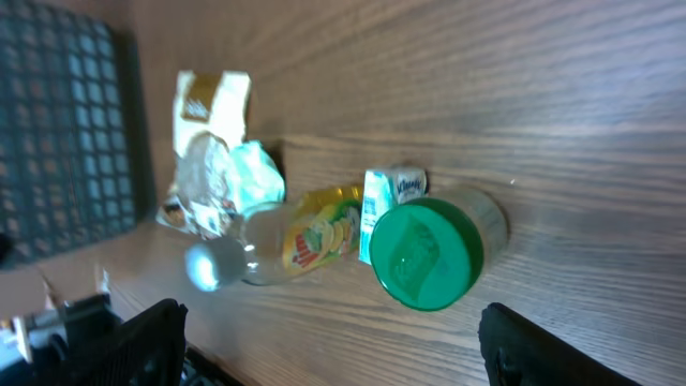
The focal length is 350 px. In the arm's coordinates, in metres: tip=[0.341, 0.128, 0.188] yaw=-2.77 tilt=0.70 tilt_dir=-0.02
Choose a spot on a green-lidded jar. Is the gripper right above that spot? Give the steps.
Green-lidded jar: pixel (440, 236)
Where the gripper would land: (509, 203)
Offset right in the picture ~ -0.018 m
Offset up in the picture ~ -0.008 m
Picture right, in the arm's axes = (cos(yaw), sin(yaw)) = (cos(-2.77), sin(-2.77)) = (-0.932, -0.363)
Picture up, in the arm's axes = (-sin(yaw), cos(yaw)) = (0.363, -0.932)
Move = offset right * picture right + offset up * picture up = -0.018 * (-0.932, -0.363) + (-0.008) * (0.363, -0.932) = (0.014, 0.014) m
Target = tip + move = (0.341, 0.128) + (0.014, 0.014) = (0.355, 0.142) m
Distance to move = sqrt(0.014**2 + 0.014**2) = 0.01980 m
Lined up (within 0.02 m)? 0.01980 < 0.02, so yes
